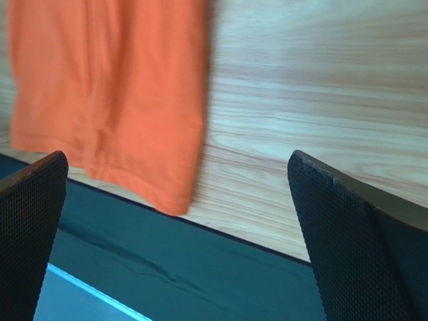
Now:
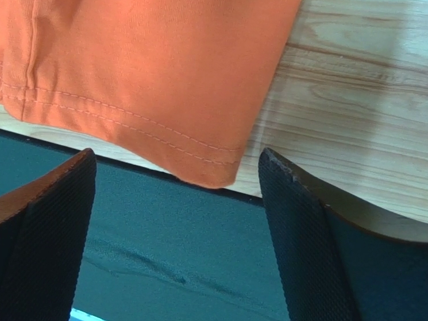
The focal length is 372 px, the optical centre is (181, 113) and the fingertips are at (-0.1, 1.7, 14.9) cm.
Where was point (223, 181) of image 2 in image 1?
[178, 212]
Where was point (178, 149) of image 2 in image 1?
[160, 196]
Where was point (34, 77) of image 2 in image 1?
[98, 157]
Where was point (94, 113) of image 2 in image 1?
[124, 175]
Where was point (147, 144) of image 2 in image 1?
[146, 192]
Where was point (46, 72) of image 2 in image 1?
[103, 155]
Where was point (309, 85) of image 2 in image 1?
[217, 164]
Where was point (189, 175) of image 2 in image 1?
[164, 209]
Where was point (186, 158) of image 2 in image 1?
[162, 200]
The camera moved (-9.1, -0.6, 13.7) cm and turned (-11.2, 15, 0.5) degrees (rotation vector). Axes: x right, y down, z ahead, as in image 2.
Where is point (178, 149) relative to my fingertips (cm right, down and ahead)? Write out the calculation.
Match in image 1: (160, 196)
Lens distortion: small
Without the rotation = (160, 196) rotated by (11.2, -15, -0.5) degrees = (60, 124)
Shift in x = 60 − 178 = -118 px
Pixels from centre = 60 − 181 = -121 px
Depth = (focal length × move right − pixels from centre × move ahead) / shift = (372 × (-9.1) − (-121) × 13.7) / (-118) = (-3385.2 − (-1657.7)) / (-118) = -1727.5 / (-118) = 14.6 cm
Right of the camera = (x − centre x) × depth / focal length = (178 − 181) × 14.6 / 372 = -0.1 cm
Down from the camera = (y − centre y) × depth / focal length = (149 − 113) × 14.6 / 372 = 1.4 cm
From the fingertips = (right, down, depth) − fingertips = (-0.1, 1.4, 14.6) − (-0.1, 1.7, 14.9) = (0.0, -0.3, -0.3) cm
Is that point where the fingertips would close? yes
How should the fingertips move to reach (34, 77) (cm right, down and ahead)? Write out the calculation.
Match in image 1: (98, 157)
Lens distortion: small
Without the rotation = (98, 157) rotated by (11.2, -15, -0.5) degrees = (-13, 86)
Shift in x = -13 − 34 = -47 px
Pixels from centre = -13 − 181 = -194 px
Depth = (focal length × move right − pixels from centre × move ahead) / shift = (372 × (-9.1) − (-194) × 13.7) / (-47) = (-3385.2 − (-2657.8)) / (-47) = -727.4 / (-47) = 15.5 cm
Right of the camera = (x − centre x) × depth / focal length = (34 − 181) × 15.5 / 372 = -6.1 cm
Down from the camera = (y − centre y) × depth / focal length = (77 − 113) × 15.5 / 372 = -1.5 cm
From the fingertips = (right, down, depth) − fingertips = (-6.1, -1.5, 15.5) − (-0.1, 1.7, 14.9) = (-6.0, -3.2, 0.6) cm
Is that point where the fingertips would close? no
